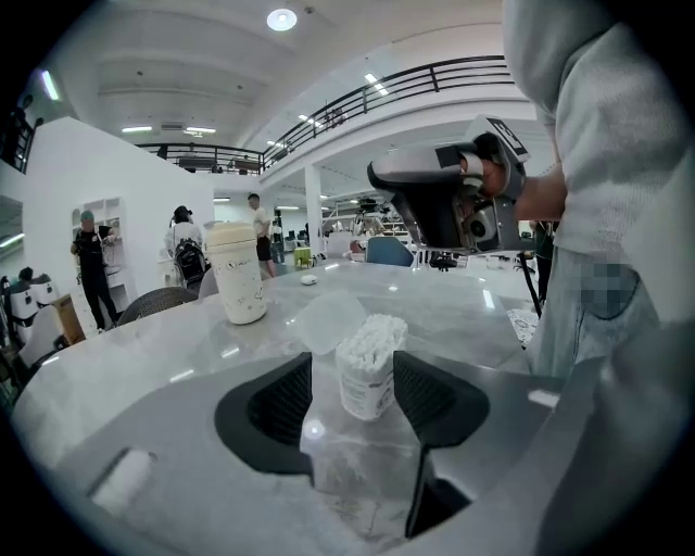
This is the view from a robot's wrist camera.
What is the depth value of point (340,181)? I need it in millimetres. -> 4886 mm.
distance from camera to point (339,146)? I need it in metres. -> Its depth is about 2.583 m.
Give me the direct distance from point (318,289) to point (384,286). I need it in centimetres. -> That's roughly 18.4 cm.
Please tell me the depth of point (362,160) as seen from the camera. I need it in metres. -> That's 3.518 m.
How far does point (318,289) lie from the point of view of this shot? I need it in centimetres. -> I'd estimate 44.4 cm.
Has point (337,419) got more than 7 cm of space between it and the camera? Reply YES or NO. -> YES
